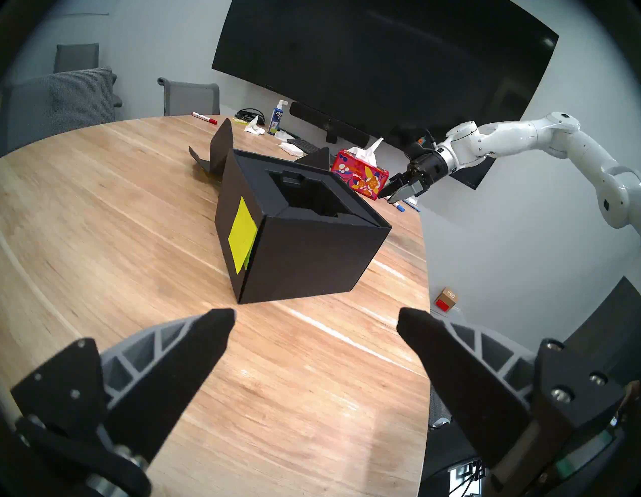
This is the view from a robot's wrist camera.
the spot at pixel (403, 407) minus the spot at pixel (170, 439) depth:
13 centimeters
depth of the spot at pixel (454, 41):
92 centimeters
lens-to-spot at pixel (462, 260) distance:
151 centimeters
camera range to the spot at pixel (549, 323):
151 centimeters
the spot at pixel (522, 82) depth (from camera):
90 centimeters
